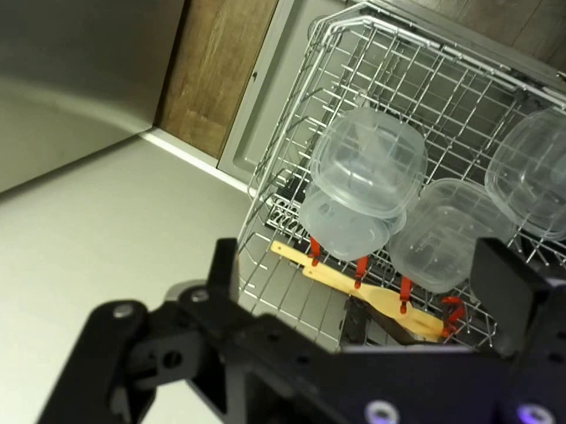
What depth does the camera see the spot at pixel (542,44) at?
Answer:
Approx. 1050 millimeters
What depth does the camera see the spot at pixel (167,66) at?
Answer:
Approx. 1354 millimeters
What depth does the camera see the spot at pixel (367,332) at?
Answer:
Approx. 815 millimeters
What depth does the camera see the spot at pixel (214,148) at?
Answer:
Approx. 1431 millimeters
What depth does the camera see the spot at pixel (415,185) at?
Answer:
Approx. 657 millimeters
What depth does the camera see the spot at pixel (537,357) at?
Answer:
Approx. 86 millimeters
